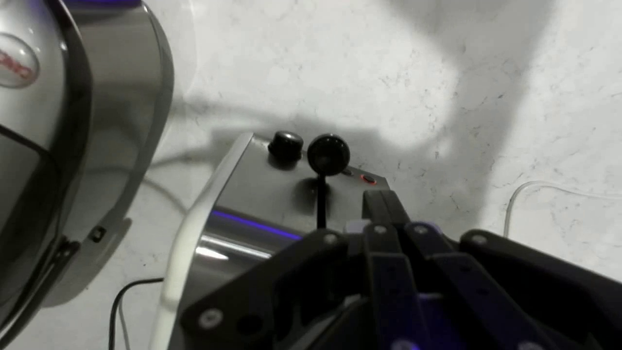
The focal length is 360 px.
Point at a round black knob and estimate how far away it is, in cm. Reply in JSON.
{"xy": [329, 149], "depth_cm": 26.3}
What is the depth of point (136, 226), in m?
0.39
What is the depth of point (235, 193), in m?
0.22
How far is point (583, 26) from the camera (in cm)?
30.8
